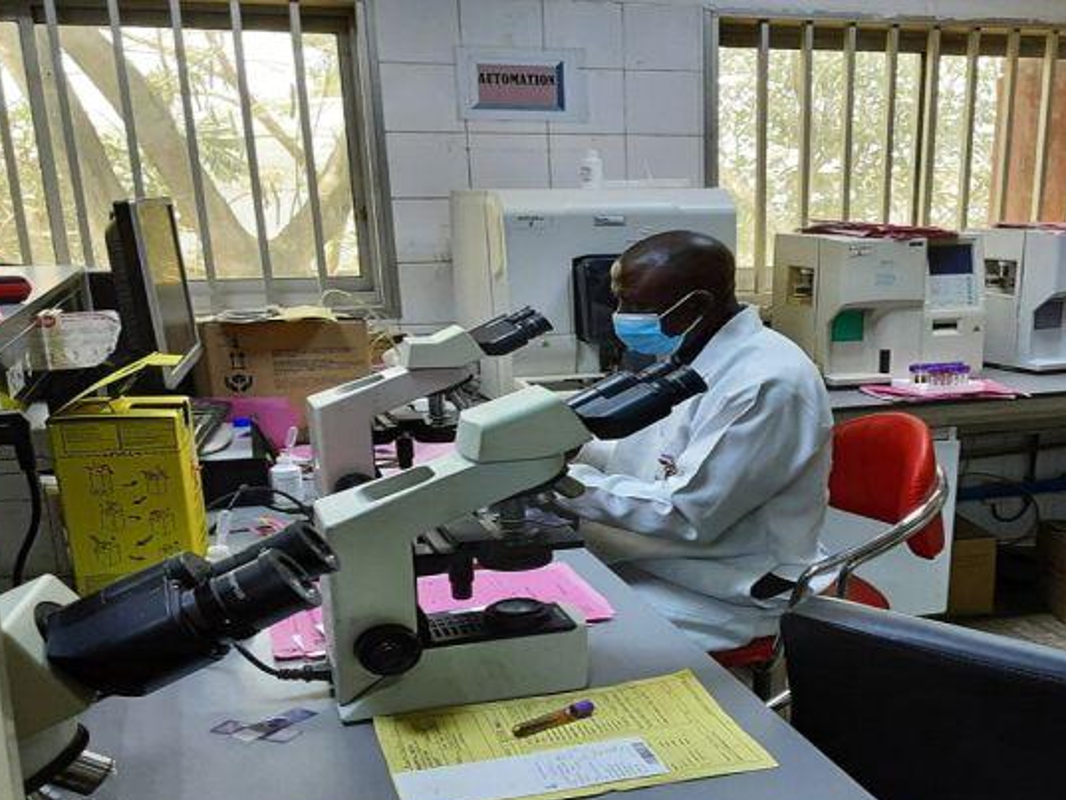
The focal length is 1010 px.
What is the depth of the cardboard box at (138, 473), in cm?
139.6
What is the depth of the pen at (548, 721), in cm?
107.8
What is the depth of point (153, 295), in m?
1.80
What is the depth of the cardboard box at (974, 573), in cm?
320.3
